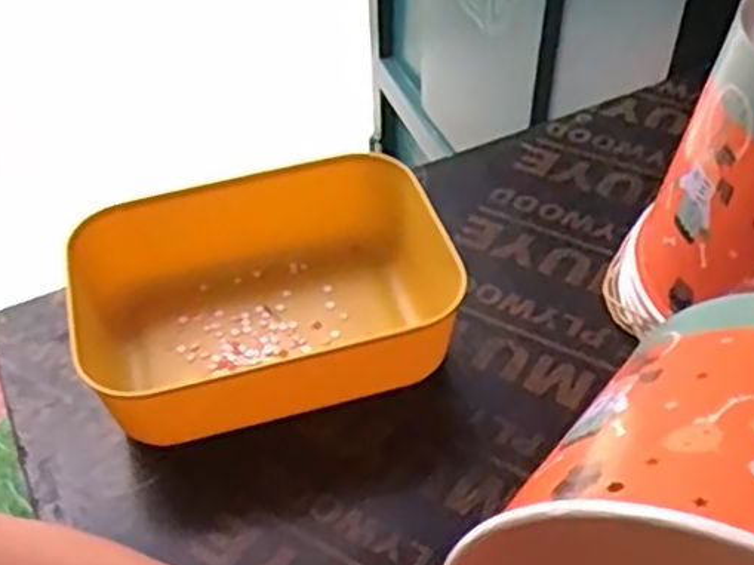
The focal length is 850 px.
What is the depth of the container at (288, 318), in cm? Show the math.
Opposite edges: (70, 347), (456, 250)
Physical size ≈ 21.2 cm
Size in pixels = sqrt((456 - 70)^2 + (347 - 250)^2) = 398 px
Distance = focal length * physical size / size in pixels = 850 * 21.2 / 398 = 45.3 cm
